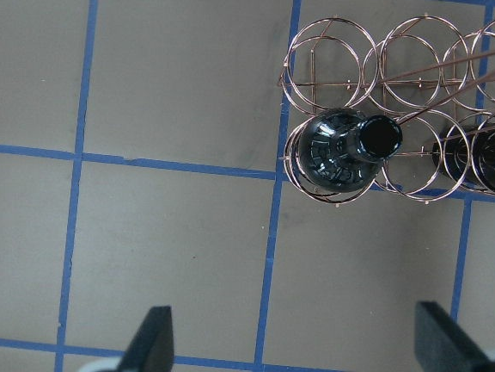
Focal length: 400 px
In this image, is the bottle near x=333, y=147 less than 30 centimetres from the tips of the fingers?
A) Yes B) No
A
